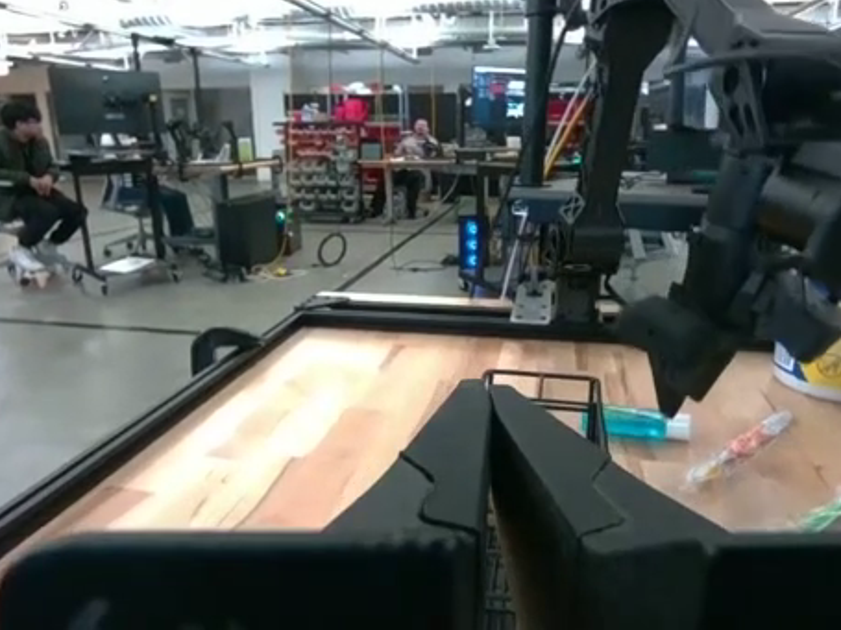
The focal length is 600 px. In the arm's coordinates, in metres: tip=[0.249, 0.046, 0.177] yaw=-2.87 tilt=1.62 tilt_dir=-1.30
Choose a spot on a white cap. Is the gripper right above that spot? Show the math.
White cap: at (682, 433)
Where the gripper would land: below the image
Offset right in the image ≈ 0.194 m
Offset up in the image ≈ 0.339 m
Image right, in the arm's axes = (cos(yaw), sin(yaw)) = (cos(-2.87), sin(-2.87)) = (-0.963, -0.268)
Image up, in the arm's axes = (-sin(yaw), cos(yaw)) = (0.268, -0.963)
Move = offset right × image right + offset up × image up = 0.194 × (-0.963, -0.268) + 0.339 × (0.268, -0.963) = (-0.096, -0.378) m
New position = tip + move = (0.249, 0.046) + (-0.096, -0.378) = (0.153, -0.332) m
Length of the move = √((-0.096)² + (-0.378)²) = 0.390 m
Lined up (within 0.02 m)? 0.390 ≥ 0.02, so no
